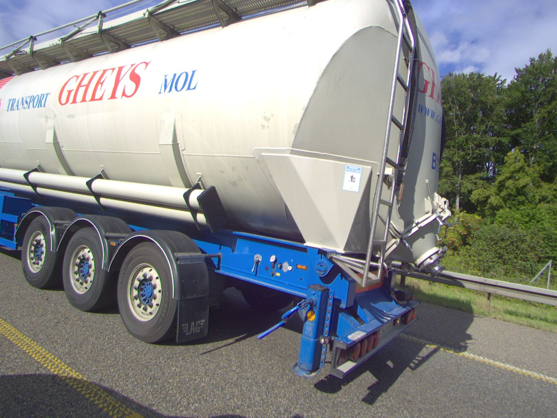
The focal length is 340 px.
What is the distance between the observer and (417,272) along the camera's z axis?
3.25m

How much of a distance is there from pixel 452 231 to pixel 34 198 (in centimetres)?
723

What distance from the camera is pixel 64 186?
5069mm

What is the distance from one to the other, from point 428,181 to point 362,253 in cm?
83

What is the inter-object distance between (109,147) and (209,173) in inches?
67.2

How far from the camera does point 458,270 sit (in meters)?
3.07

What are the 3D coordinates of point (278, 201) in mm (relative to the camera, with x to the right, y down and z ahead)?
(3, -68, 3218)

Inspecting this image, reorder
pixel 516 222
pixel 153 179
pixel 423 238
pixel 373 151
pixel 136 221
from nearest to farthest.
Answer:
pixel 373 151
pixel 423 238
pixel 153 179
pixel 136 221
pixel 516 222

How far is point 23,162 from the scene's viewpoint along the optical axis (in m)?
6.21

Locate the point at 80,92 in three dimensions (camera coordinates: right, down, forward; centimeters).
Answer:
(-260, -148, 474)

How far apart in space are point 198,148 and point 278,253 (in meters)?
1.29

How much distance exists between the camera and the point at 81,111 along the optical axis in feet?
15.3

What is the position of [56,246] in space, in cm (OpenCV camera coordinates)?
(-301, 50, 487)

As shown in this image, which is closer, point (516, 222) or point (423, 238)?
point (423, 238)

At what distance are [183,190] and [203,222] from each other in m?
0.67

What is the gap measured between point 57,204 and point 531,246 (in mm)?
17286

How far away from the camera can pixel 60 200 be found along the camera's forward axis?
19.8 ft

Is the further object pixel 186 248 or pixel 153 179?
pixel 153 179

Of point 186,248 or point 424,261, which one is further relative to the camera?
point 186,248

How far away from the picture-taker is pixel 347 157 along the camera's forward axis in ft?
9.08

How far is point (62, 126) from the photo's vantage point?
498 cm

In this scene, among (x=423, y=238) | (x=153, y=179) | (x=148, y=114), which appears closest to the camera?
(x=423, y=238)

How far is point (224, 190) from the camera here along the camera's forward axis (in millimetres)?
3307
